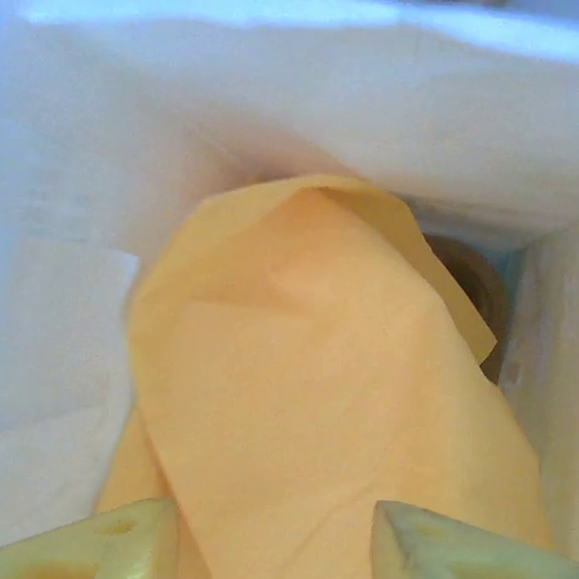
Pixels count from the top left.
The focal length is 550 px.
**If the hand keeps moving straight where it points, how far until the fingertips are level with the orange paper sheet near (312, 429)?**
about 5.6 centimetres

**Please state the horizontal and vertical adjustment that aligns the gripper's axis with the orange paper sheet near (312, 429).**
1.1 centimetres to the right, 2.1 centimetres down

